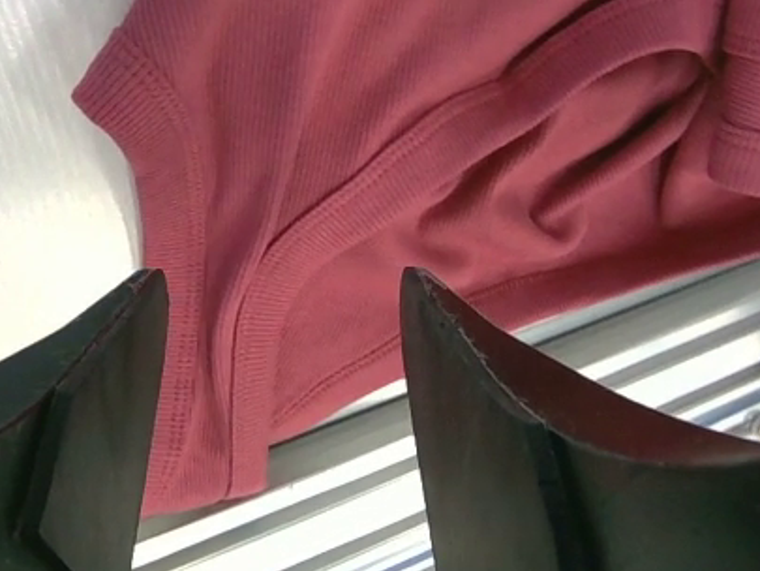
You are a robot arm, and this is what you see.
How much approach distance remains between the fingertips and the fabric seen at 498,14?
approx. 89 millimeters

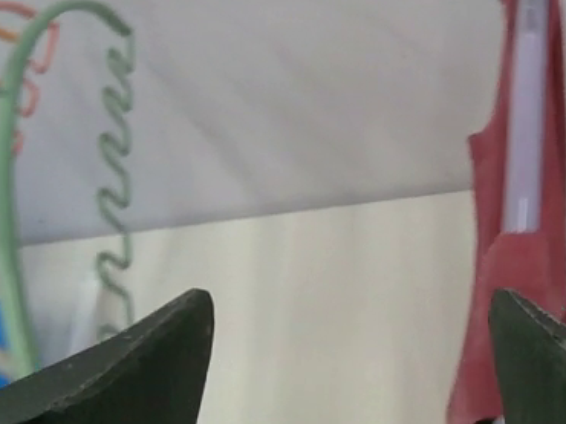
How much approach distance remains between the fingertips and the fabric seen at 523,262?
approx. 42 millimeters

